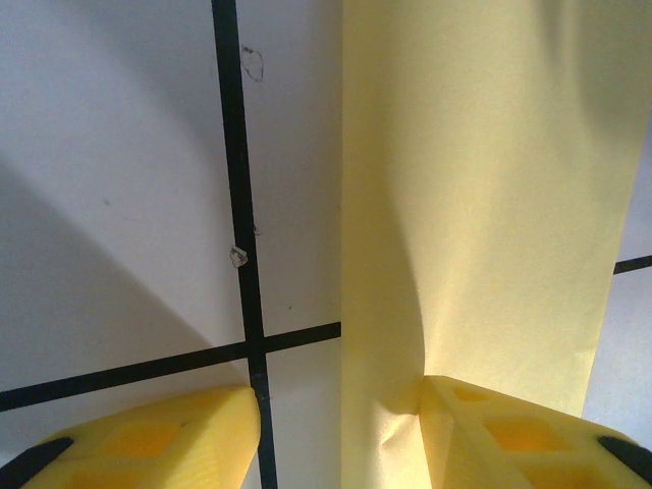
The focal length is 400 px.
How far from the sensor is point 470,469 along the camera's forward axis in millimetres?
64

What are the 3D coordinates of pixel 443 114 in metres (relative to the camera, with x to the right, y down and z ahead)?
(0.025, -0.028, 0.084)

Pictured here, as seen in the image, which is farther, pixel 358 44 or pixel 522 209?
pixel 522 209

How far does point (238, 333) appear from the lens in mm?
84

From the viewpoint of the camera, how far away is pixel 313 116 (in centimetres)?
7.6

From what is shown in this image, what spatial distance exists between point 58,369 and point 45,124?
0.143 feet

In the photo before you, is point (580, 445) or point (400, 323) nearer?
point (580, 445)

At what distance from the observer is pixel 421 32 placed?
0.077 m

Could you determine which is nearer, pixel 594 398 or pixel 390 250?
pixel 390 250

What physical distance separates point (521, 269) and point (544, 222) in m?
0.014

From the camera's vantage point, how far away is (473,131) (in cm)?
8.8

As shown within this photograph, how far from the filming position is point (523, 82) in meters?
0.089

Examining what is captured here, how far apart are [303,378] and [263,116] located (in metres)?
0.058

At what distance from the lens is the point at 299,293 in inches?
3.40

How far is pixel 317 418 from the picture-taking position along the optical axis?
3.87 inches

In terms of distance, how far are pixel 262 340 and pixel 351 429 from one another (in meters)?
0.035

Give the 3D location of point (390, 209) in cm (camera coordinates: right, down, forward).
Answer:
(1.4, -0.8, 8.5)

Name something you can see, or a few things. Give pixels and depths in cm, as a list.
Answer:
- paper (479, 204): 9.4 cm
